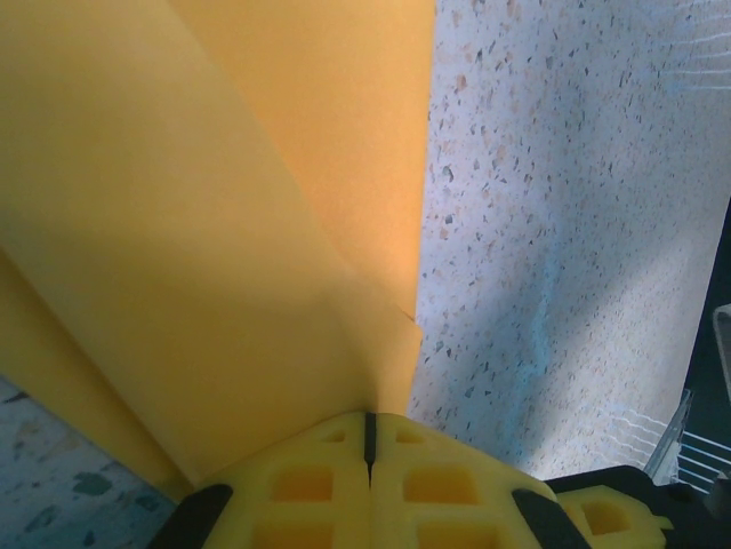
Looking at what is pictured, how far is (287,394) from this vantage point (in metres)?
0.077

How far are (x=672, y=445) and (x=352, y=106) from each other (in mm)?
644

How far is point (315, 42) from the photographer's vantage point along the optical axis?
2.63 inches

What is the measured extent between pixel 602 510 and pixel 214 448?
0.109 m

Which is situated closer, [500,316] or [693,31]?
[500,316]

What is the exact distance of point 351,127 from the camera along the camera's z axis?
75 mm

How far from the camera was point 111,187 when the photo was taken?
0.051m

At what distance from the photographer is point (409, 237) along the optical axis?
93 mm

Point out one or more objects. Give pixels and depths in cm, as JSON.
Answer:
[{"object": "paper", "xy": [229, 229], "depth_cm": 6.3}]

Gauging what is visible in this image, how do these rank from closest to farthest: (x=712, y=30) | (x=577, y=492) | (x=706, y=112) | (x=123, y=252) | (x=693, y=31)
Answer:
(x=123, y=252) → (x=577, y=492) → (x=693, y=31) → (x=712, y=30) → (x=706, y=112)

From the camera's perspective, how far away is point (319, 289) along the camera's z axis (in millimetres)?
77

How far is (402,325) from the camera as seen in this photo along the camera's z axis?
98 millimetres

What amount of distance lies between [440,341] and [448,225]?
0.096ft

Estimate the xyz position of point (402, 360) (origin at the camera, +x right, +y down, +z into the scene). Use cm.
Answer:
(0.8, 2.0, 10.1)

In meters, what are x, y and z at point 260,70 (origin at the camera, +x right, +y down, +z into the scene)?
(-0.015, -0.029, 0.062)

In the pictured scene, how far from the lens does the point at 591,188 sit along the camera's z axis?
0.540 feet

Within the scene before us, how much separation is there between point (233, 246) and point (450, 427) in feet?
0.292
